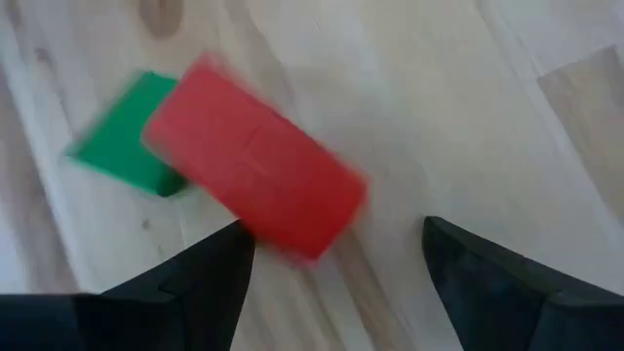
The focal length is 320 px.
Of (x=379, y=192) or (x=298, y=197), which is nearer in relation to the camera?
(x=298, y=197)

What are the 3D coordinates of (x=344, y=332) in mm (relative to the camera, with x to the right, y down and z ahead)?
(10, 51, 103)

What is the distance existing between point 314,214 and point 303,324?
0.044m

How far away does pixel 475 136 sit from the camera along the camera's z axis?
0.108 meters

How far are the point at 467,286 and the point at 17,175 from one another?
15.1 cm

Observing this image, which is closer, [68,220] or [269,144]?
[269,144]

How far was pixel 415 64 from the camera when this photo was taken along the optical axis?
111mm

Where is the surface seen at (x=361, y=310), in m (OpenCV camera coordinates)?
(0.016, 0.044, 0.104)

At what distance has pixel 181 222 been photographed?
0.354ft

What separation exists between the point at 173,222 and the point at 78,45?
0.075 meters

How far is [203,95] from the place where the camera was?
79mm

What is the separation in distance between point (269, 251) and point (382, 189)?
43mm

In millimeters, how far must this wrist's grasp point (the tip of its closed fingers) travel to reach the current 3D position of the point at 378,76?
56

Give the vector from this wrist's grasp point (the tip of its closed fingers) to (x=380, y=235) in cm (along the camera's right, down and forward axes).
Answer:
(1.2, 0.0, -0.4)

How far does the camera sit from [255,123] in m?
0.080

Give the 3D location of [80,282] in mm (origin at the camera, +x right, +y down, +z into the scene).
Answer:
(-80, 36, 107)

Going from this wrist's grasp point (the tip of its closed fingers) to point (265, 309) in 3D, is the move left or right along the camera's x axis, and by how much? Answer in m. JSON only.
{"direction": "left", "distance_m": 0.026}

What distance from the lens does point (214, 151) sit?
0.258 ft

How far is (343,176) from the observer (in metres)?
0.083

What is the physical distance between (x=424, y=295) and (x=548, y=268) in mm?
41

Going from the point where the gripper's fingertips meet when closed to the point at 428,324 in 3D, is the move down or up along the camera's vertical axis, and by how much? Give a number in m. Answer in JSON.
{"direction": "down", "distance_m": 0.029}

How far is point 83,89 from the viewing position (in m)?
0.113

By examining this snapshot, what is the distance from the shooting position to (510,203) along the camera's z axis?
106 mm

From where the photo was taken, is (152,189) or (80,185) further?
(80,185)

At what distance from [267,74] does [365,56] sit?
1.38 inches
